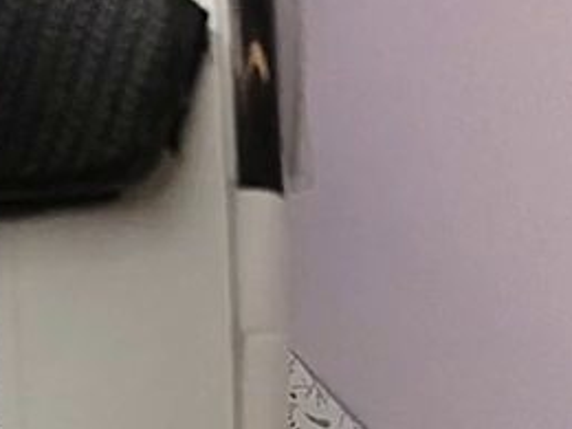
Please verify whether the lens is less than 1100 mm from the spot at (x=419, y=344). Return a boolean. True
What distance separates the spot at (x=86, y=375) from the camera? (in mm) About 57 mm.
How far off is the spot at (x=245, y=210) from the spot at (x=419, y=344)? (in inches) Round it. About 25 in.
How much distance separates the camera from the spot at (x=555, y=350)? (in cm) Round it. About 58 cm.
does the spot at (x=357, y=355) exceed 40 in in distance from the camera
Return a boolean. False
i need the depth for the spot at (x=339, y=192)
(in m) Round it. About 0.74 m.
